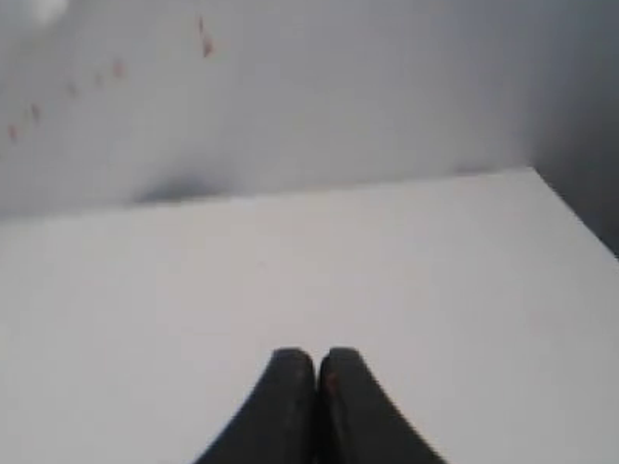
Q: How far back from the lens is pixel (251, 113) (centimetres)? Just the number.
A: 69.9
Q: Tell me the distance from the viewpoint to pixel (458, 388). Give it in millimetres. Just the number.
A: 457
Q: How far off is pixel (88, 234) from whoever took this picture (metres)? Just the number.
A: 0.685
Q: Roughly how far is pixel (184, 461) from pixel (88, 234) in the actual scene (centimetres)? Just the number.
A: 32.3
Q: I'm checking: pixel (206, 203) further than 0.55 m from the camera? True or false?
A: True.
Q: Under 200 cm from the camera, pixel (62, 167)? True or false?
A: True.
